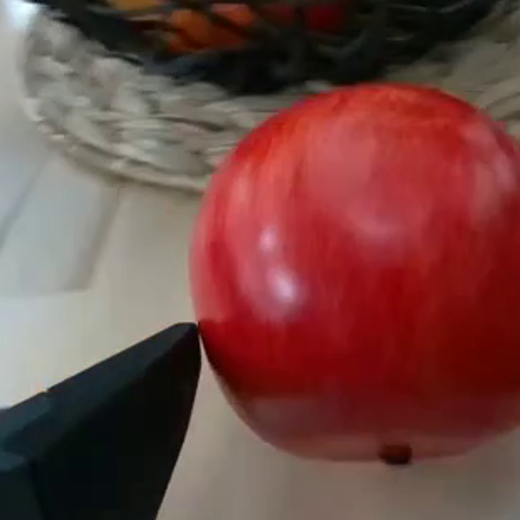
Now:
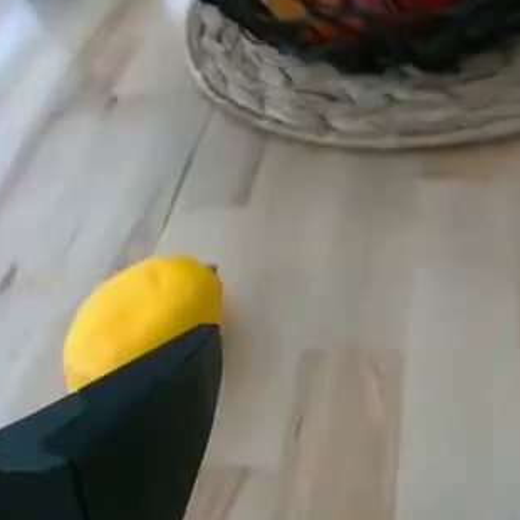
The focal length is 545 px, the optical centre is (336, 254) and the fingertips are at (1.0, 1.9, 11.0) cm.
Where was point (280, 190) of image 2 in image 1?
[138, 259]
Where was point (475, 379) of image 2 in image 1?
out of view
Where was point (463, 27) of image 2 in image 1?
[391, 20]
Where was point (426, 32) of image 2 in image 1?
[341, 27]
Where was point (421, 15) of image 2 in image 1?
out of view
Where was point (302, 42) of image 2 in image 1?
[164, 49]
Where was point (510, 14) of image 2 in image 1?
[451, 2]
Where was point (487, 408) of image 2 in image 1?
out of view
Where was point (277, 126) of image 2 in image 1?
[137, 169]
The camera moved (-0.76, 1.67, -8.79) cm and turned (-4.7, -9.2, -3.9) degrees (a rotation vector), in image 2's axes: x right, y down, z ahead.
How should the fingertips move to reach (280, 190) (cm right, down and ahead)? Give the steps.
Match in image 1: (138, 259)
Lens distortion: small
Corrected for the turn = (138, 259) rotated by (4.7, 9.2, 3.9) degrees = (233, 205)
Disparity in x = 233 - 280 = -47 px
Pixels from centre = 233 - 336 = -103 px
Depth = (focal length * move right - pixels from centre * move ahead) / disparity = (545 * (-0.76) - (-103) * (-8.79)) / (-47) = (-414.2 - 905.37) / (-47) = -1319.57 / (-47) = 28.1 cm
Right of the camera = (x - centre x) * depth / focal length = (280 - 336) * 28.1 / 545 = -2.9 cm
Down from the camera = (y - centre y) * depth / focal length = (190 - 254) * 28.1 / 545 = -3.3 cm
Offset = (right, down, depth) - fingertips = (-2.9, -3.3, 28.1) - (1.0, 1.9, 11.0) = (-3.9, -5.2, 17.1) cm
Between the fingers? no
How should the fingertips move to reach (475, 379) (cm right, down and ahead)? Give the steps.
Match in image 1: out of view, so can't triangulate
Estimated depth ~ 20.2 cm
Right of the camera = (x - centre x) * depth / focal length = (475 - 336) * 20.2 / 545 = 5.2 cm
Down from the camera = (y - centre y) * depth / focal length = (379 - 254) * 20.2 / 545 = 4.6 cm
Offset = (right, down, depth) - fingertips = (5.2, 4.6, 20.2) - (1.0, 1.9, 11.0) = (4.2, 2.7, 9.2) cm
Between the fingers? no
